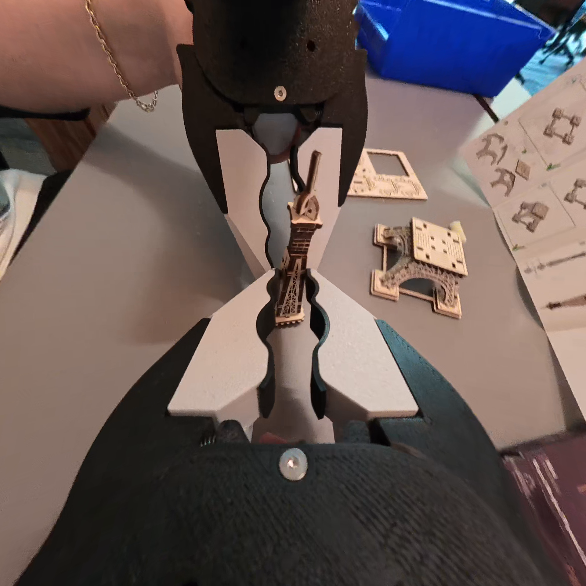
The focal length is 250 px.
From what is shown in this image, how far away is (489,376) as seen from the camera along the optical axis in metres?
0.198

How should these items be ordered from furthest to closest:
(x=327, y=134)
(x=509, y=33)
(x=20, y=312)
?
(x=509, y=33), (x=20, y=312), (x=327, y=134)

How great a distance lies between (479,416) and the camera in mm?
181

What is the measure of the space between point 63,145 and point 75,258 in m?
0.867

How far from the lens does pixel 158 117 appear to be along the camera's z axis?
286mm

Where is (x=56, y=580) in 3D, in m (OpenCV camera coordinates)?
(-0.035, 0.043, 0.037)

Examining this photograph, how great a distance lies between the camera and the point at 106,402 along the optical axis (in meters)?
0.146

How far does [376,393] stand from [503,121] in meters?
0.397

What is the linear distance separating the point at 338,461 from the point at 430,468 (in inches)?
0.72

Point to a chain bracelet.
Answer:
(117, 70)

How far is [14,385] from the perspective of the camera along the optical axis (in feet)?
0.466

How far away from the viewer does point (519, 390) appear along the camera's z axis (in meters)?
0.197

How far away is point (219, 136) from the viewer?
0.410ft

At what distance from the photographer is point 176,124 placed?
285 millimetres

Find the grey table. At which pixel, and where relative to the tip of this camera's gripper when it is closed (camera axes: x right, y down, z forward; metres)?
[127,253], offset (-0.132, -0.017, 0.043)

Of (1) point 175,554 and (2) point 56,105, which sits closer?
(1) point 175,554

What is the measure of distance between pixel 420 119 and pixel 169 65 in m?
0.390

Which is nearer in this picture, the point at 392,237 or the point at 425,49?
the point at 392,237

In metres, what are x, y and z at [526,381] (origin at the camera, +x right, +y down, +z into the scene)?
(0.192, 0.072, 0.202)
